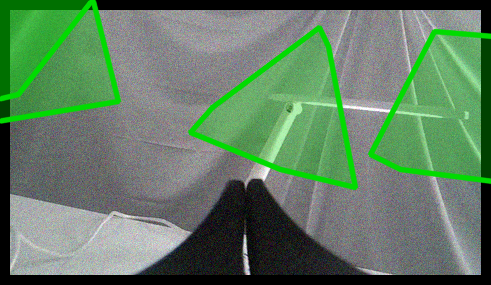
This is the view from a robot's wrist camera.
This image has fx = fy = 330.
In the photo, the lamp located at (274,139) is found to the right of the gripper.
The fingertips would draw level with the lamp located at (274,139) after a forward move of 41.5 centimetres.
